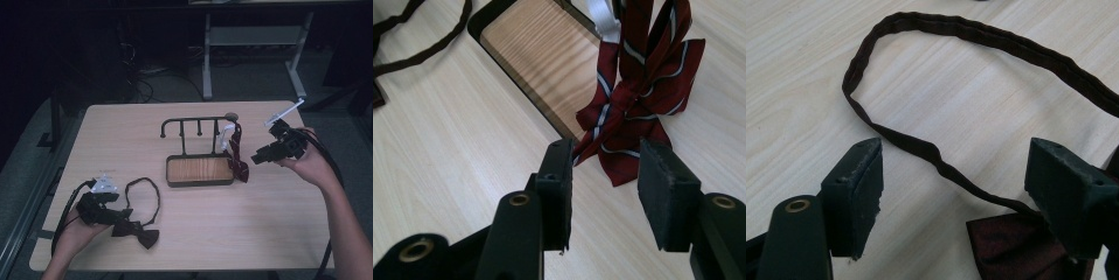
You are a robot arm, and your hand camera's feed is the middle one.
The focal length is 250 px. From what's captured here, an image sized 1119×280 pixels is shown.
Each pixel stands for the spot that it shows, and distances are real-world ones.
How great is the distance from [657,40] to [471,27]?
212 millimetres

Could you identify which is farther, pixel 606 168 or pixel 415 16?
pixel 415 16

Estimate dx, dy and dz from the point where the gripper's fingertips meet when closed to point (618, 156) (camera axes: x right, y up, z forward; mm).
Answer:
(32, -8, 104)

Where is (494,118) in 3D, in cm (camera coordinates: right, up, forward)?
(-6.8, 2.3, 27.7)

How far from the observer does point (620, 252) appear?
210 millimetres

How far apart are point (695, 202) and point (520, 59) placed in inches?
9.84

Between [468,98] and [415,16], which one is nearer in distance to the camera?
[468,98]

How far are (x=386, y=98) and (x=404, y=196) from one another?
128 mm

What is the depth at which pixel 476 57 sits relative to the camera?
30.6 centimetres

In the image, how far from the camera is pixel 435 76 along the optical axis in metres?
0.314

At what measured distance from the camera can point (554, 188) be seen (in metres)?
0.072

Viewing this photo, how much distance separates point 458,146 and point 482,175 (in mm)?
44

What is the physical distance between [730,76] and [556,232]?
239mm

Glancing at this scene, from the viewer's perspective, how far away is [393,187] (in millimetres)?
285

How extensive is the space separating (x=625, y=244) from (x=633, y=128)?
9.8 centimetres

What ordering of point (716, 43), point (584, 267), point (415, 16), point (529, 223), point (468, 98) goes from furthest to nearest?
point (415, 16), point (468, 98), point (716, 43), point (584, 267), point (529, 223)

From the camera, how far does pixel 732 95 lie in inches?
8.69

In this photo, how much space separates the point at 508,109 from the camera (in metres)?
0.276

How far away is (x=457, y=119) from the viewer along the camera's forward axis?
11.36 inches

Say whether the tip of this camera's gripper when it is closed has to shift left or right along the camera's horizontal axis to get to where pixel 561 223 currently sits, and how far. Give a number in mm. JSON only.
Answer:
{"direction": "left", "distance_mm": 18}

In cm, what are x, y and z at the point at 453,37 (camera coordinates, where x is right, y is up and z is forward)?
(-12.8, 12.4, 32.0)

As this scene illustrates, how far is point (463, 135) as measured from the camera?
281mm

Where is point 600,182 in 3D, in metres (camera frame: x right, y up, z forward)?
(0.038, -0.039, 0.230)

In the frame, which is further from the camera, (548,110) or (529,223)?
(548,110)

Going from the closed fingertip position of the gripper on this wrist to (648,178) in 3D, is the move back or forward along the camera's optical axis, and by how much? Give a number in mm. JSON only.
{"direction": "back", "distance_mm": 26}

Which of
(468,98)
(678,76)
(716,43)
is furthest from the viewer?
(468,98)

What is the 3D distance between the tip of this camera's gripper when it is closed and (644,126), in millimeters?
105
